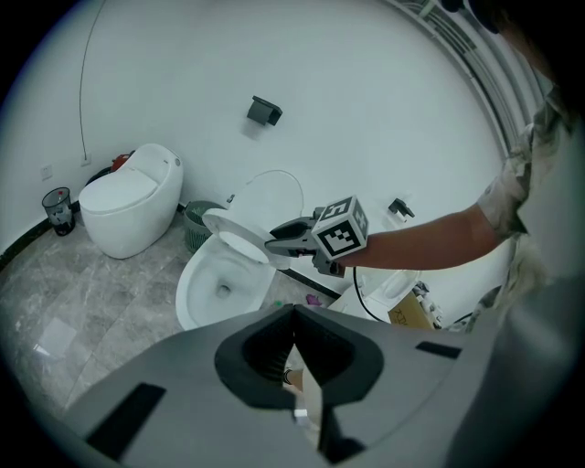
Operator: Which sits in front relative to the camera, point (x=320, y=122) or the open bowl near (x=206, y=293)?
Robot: the open bowl near (x=206, y=293)
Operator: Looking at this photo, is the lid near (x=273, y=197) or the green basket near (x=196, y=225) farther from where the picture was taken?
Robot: the green basket
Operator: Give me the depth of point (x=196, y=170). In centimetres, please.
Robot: approx. 91.5 centimetres
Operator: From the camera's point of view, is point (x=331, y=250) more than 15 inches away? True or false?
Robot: false
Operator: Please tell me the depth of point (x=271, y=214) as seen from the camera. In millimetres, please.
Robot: approx. 673 millimetres
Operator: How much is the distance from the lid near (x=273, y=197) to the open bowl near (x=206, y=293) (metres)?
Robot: approx. 0.597 metres
